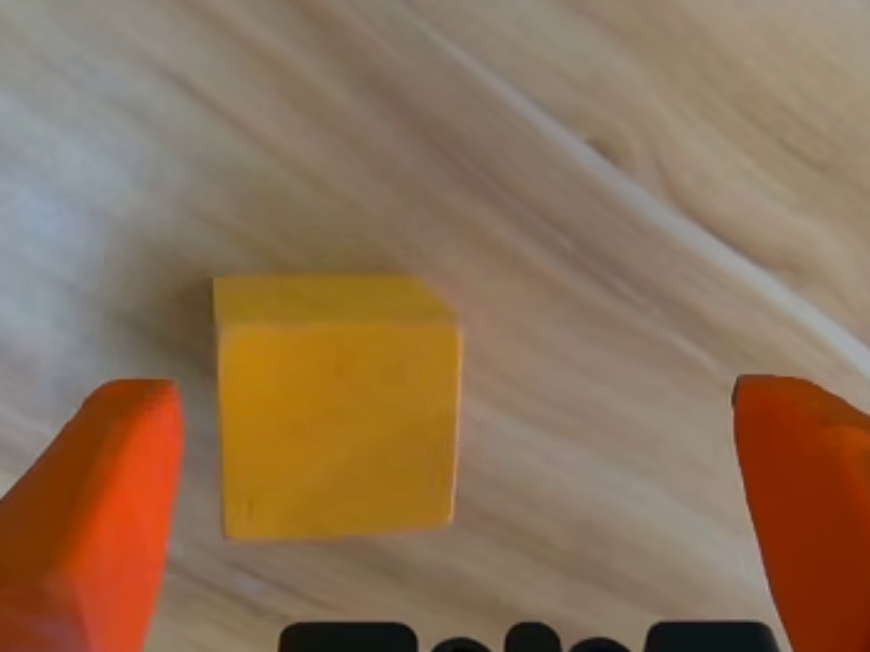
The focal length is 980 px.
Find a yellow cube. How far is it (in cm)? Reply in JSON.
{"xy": [335, 402], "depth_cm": 16.0}
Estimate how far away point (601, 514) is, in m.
0.23
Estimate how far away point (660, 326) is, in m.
0.21
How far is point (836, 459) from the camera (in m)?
0.12
